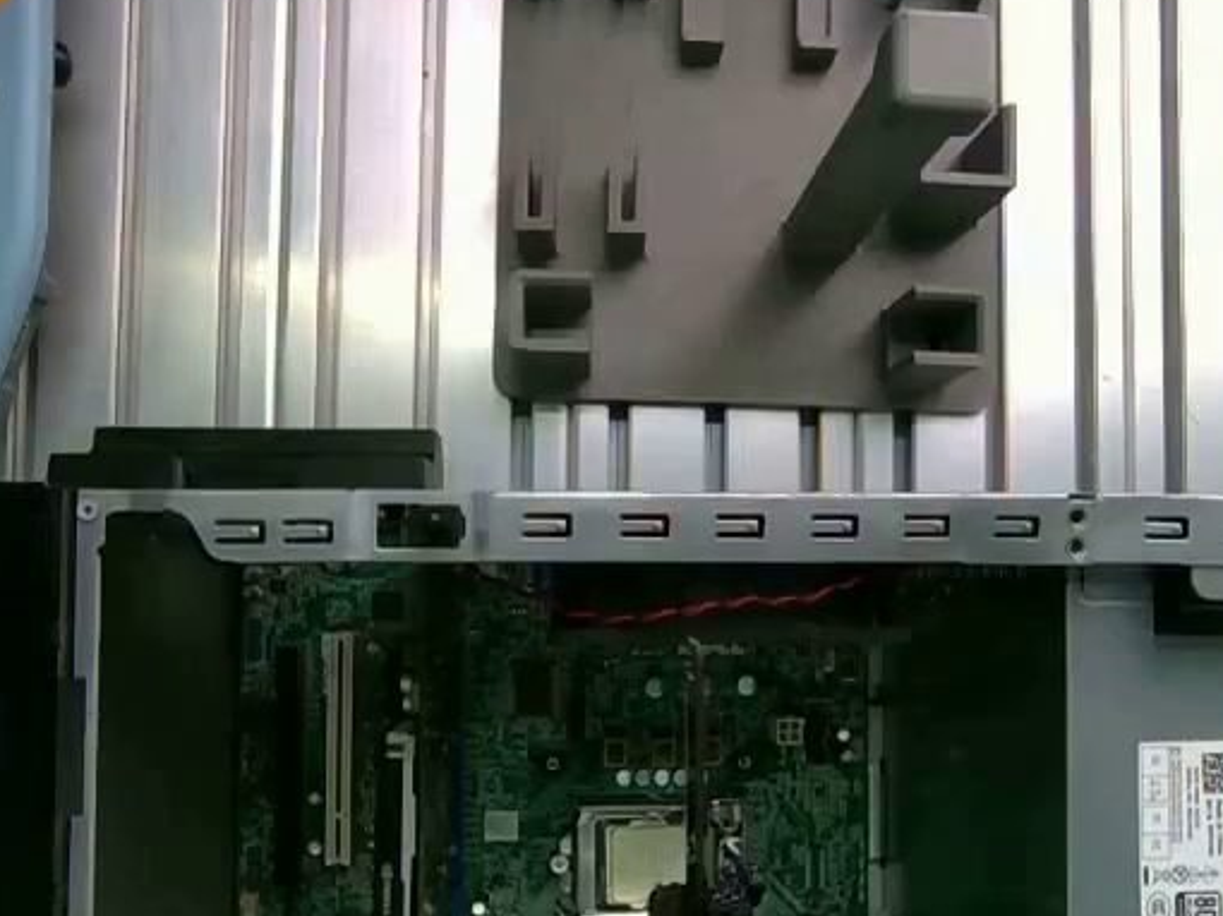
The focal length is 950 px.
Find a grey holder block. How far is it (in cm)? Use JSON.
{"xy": [970, 178], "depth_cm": 36.4}
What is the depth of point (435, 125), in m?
0.392
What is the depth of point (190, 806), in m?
0.304
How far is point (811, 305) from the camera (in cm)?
38.9
